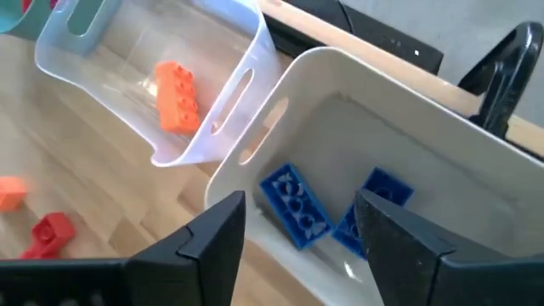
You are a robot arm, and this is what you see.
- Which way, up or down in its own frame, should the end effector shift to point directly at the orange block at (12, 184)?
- Move down.
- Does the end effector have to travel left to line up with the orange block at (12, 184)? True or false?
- true
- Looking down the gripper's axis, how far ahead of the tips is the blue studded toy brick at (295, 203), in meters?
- About 0.104 meters along the axis.
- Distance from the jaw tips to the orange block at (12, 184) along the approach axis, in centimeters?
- Around 21.9 centimeters to go.
